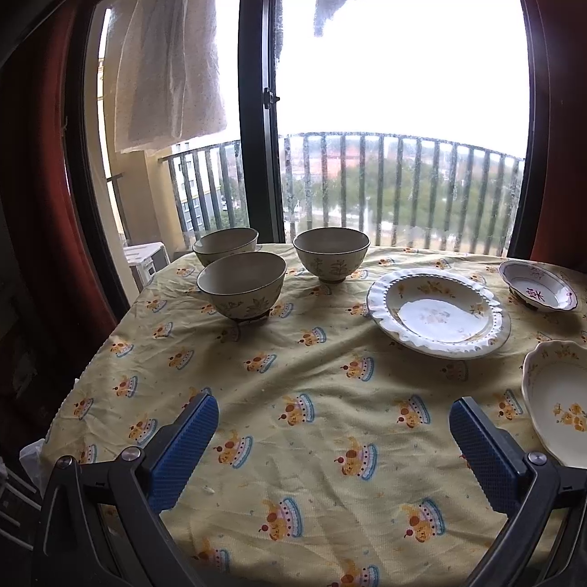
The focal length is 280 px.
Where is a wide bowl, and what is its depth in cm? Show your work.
Location: (341, 258)
Opposite edges: (297, 255), (365, 255)
Span in pixels = 365 - 297 = 68 px
Real span ≈ 10.4 cm
Distance from the camera = focal length · real span / span in pixels = 280 · 10.4 / 68 = 42.8 cm
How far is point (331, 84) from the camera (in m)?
0.53
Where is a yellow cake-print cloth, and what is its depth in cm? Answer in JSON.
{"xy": [330, 473], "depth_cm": 21.2}
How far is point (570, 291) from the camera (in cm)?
39.7
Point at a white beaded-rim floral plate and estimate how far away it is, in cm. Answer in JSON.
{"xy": [436, 312], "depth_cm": 38.8}
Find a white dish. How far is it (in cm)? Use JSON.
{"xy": [533, 284], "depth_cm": 45.9}
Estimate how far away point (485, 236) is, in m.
0.72
